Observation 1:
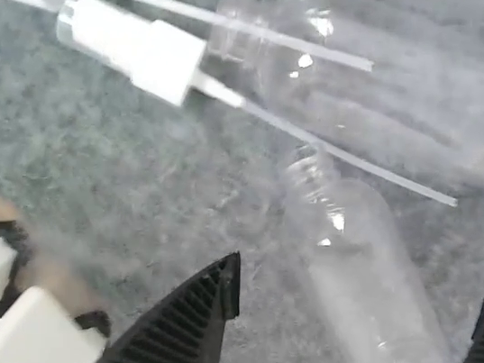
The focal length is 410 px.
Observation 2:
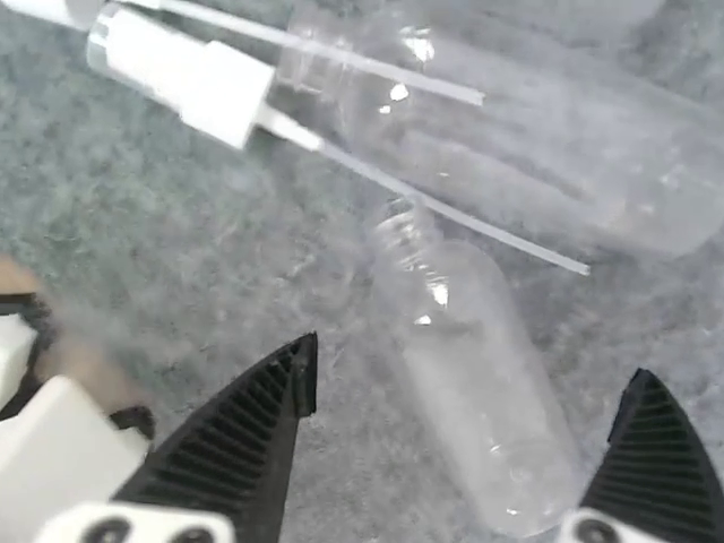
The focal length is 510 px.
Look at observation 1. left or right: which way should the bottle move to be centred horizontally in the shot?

left

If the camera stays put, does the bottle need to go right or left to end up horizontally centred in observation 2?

left

